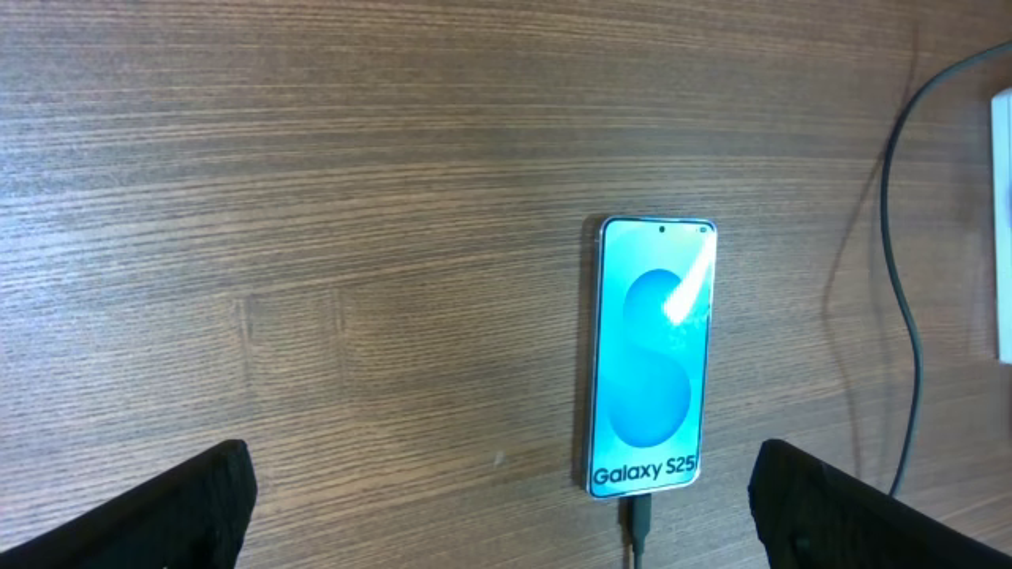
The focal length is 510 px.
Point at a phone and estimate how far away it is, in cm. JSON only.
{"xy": [655, 252], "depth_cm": 25.9}
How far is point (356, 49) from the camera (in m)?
0.209
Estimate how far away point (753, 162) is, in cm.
28.7
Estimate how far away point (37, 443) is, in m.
0.184
